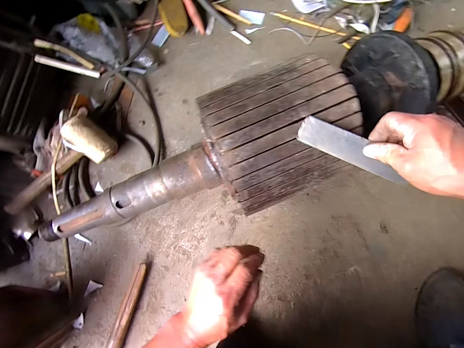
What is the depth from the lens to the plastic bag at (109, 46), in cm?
54.2
